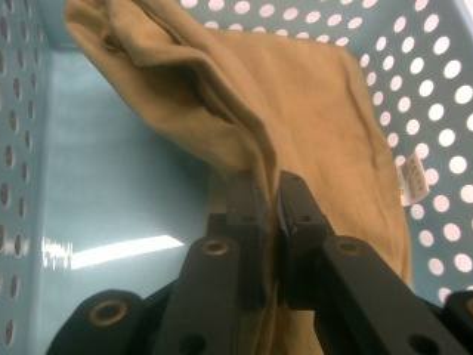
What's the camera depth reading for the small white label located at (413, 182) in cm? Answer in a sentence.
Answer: The camera's distance to the small white label located at (413, 182) comes out to 18.0 cm.
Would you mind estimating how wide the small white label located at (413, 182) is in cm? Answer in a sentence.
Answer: For the small white label located at (413, 182), the width is 1.5 cm.
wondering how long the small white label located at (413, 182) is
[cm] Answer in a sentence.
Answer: The estimate for the length of the small white label located at (413, 182) is 2.5 cm.
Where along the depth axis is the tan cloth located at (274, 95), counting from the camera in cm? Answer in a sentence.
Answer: Judging by eye, the tan cloth located at (274, 95) is 18.9 cm from the camera.
